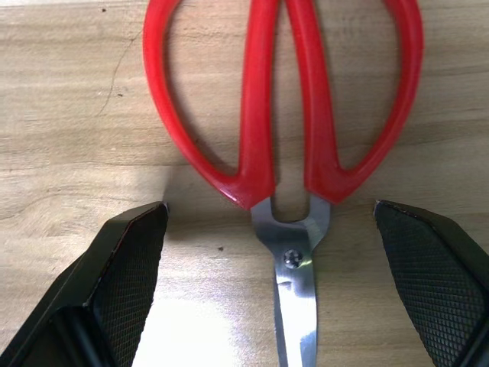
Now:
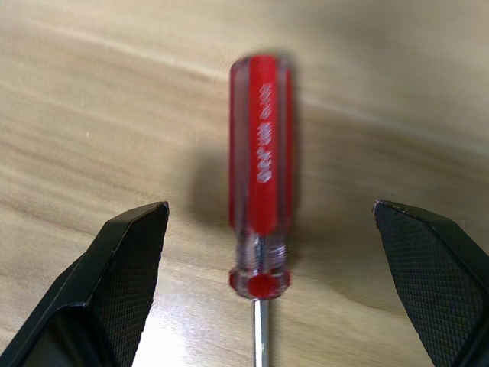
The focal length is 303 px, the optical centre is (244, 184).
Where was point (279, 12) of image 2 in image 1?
out of view
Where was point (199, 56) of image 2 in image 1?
out of view
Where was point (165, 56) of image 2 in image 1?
out of view
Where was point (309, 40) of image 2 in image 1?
out of view
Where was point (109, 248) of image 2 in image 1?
on the gripper
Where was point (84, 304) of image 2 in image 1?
on the gripper
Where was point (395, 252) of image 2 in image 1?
on the gripper
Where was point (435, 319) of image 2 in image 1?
on the gripper
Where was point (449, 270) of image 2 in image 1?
on the gripper
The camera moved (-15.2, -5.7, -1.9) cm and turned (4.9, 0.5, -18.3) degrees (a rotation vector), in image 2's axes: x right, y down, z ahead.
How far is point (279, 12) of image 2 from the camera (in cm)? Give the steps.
Same point in image 1: out of view, so can't triangulate
Estimated depth ≈ 12.4 cm
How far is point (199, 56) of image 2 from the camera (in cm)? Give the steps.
Same point in image 1: out of view, so can't triangulate
Estimated depth ≈ 12.4 cm
